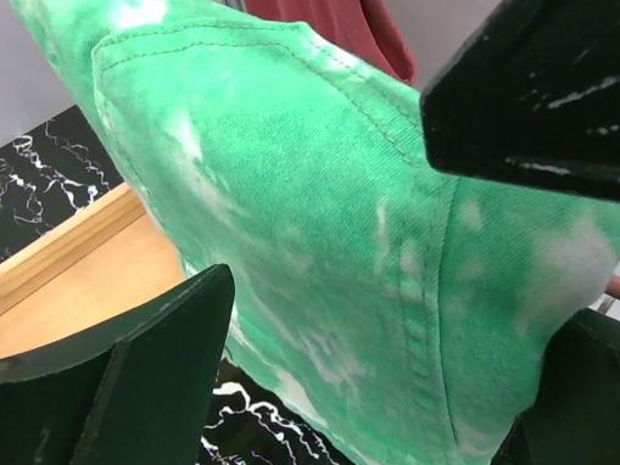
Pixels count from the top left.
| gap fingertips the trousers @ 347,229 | 4.7 centimeters |
